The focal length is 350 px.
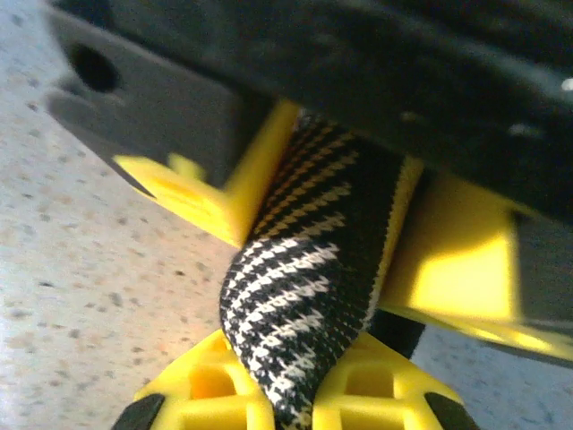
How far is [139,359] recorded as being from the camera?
0.105 metres

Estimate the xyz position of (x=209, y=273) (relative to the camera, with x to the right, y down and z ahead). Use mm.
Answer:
(-26, 18, 116)

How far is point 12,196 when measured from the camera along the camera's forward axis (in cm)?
10.4

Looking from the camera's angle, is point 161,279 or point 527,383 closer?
point 161,279

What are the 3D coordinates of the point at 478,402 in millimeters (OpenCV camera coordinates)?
(75, 72, 136)

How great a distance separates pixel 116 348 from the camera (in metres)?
0.104

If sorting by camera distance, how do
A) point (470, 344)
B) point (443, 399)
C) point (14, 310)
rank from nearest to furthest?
point (443, 399), point (14, 310), point (470, 344)

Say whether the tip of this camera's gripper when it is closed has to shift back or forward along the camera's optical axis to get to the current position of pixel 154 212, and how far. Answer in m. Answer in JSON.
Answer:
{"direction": "forward", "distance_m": 0.022}

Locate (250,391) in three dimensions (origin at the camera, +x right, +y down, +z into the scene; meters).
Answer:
(-0.007, 0.032, 0.065)

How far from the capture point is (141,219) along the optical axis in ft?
0.371

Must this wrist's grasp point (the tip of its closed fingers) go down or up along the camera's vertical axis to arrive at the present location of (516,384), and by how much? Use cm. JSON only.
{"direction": "down", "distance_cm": 3.4}

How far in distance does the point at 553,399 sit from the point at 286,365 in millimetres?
151

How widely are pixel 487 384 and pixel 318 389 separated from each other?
0.114m

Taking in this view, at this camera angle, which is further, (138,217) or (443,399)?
(138,217)

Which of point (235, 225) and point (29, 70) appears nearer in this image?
point (235, 225)

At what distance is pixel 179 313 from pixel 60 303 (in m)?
0.034

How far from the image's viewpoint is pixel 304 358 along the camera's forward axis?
0.197 ft

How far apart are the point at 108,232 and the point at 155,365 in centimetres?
4.4

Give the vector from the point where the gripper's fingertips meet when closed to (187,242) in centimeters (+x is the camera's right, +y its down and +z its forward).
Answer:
(-3.5, -2.7, 2.3)

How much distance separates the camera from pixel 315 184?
0.066 metres

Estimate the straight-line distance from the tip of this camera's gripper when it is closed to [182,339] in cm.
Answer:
3.8

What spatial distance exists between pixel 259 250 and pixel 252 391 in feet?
0.085

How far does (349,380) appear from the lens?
7.1 cm

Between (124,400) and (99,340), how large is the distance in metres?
0.019

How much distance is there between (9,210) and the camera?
0.337 ft

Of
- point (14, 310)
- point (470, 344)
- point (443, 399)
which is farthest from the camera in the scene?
point (470, 344)

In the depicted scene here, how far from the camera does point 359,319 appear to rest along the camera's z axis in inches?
2.62
